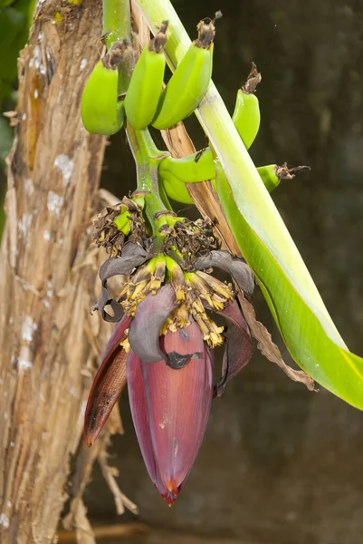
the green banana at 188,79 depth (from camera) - 92 cm
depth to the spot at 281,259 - 84 cm
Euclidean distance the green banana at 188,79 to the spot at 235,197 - 14 cm
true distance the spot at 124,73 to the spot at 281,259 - 30 cm
